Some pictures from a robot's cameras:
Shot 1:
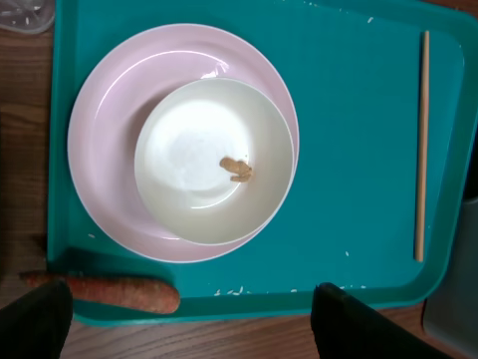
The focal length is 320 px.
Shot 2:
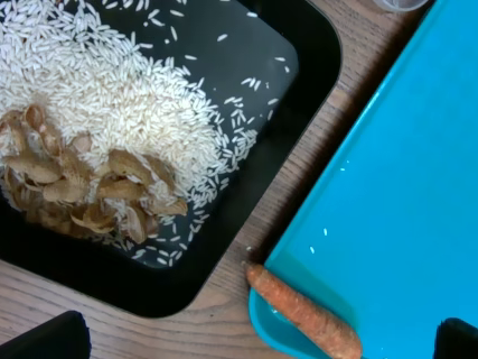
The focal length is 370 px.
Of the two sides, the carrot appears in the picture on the right.
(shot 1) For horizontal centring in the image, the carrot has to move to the right.
